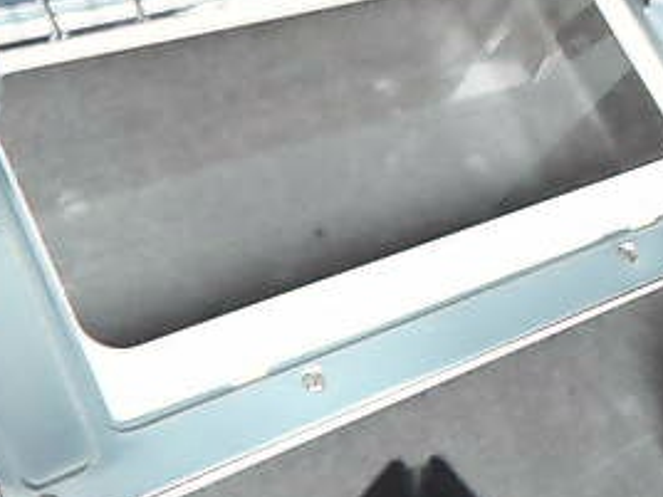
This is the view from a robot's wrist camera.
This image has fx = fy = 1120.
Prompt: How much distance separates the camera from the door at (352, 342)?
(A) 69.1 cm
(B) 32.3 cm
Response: B

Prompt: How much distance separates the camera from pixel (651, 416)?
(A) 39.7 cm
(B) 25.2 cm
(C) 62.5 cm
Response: A

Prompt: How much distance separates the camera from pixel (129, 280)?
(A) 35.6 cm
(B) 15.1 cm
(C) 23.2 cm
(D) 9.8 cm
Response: A

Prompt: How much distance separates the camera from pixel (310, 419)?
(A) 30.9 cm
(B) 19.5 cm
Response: A

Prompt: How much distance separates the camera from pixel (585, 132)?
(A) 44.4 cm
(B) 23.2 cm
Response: A

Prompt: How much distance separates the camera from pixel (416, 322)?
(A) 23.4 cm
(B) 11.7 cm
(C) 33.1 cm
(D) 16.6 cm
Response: C

